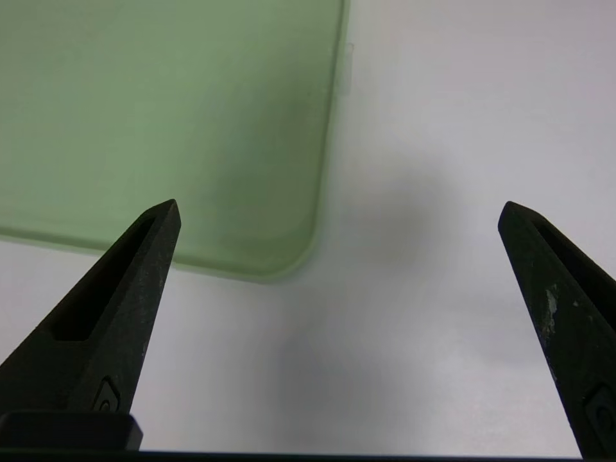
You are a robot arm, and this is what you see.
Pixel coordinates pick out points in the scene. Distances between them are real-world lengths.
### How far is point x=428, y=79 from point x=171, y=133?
Approximately 15.4 centimetres.

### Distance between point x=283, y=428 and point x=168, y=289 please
Approximately 10.5 centimetres.

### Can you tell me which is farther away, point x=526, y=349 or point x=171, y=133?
Point x=171, y=133.

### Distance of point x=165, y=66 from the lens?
Approximately 26.0 centimetres.

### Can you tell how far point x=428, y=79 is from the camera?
Approximately 22.9 centimetres.

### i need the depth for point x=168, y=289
Approximately 25.2 centimetres.

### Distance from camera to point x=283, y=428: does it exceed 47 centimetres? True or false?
False.

